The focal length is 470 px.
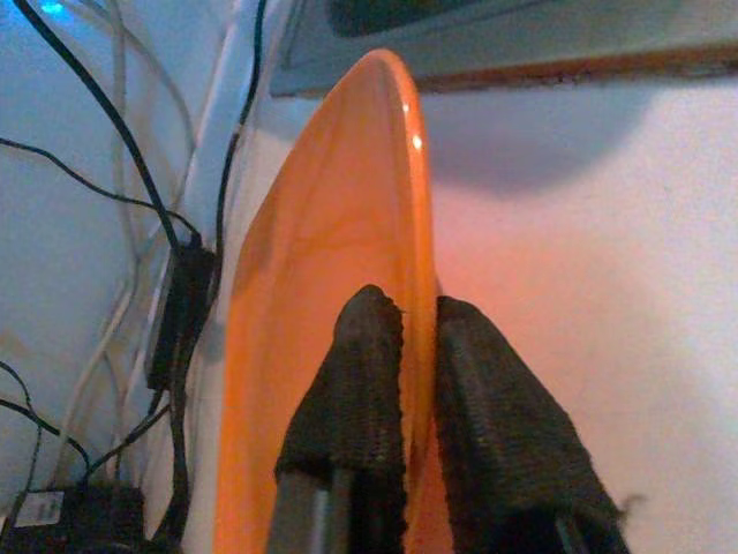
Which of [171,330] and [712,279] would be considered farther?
[171,330]

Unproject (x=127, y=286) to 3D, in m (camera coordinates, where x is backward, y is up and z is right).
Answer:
(-0.446, -0.008, -0.234)

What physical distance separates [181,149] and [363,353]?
1.380 feet

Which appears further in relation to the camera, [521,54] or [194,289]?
[194,289]

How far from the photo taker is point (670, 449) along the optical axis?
0.09 meters

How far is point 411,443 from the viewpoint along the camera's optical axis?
0.252 ft

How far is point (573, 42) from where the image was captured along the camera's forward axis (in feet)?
0.42

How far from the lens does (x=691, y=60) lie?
0.10 metres

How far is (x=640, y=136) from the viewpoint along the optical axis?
109 millimetres

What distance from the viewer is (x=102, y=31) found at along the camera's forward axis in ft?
1.19

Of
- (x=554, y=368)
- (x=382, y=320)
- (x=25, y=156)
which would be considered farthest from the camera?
(x=25, y=156)

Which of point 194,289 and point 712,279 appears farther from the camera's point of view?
point 194,289

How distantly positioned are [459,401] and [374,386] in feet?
0.04

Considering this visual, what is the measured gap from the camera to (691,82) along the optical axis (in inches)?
3.98

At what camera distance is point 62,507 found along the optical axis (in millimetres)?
441

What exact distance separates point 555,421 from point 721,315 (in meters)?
0.05

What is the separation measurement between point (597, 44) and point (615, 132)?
26 mm

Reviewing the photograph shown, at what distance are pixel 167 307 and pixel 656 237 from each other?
40.3 cm

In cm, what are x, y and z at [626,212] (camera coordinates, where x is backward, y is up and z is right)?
(-10.8, 1.5, 5.9)

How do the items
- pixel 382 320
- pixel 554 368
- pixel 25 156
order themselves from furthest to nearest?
pixel 25 156 > pixel 554 368 > pixel 382 320

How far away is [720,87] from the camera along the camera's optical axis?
0.10m

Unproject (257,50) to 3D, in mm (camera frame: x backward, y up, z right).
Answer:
(-420, 206, -103)

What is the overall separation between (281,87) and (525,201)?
285 millimetres
